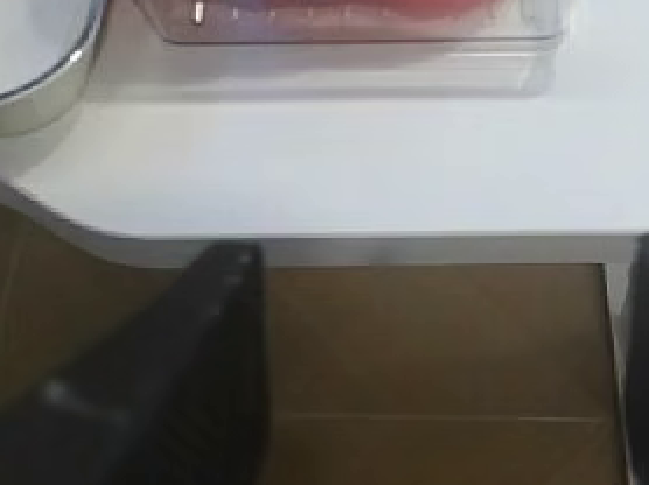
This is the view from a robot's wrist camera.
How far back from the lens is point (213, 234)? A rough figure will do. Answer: 31 cm
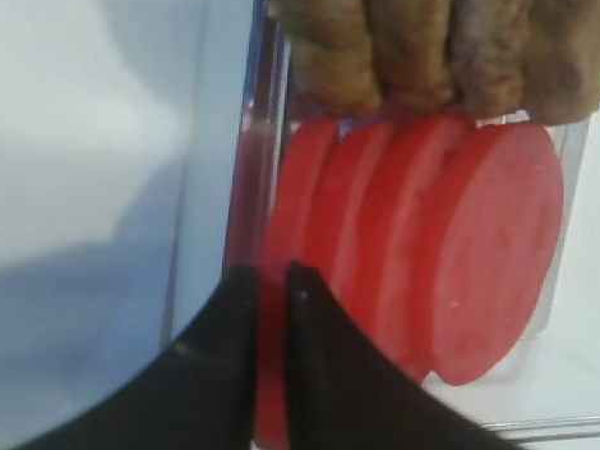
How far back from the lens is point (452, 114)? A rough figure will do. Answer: 16 cm
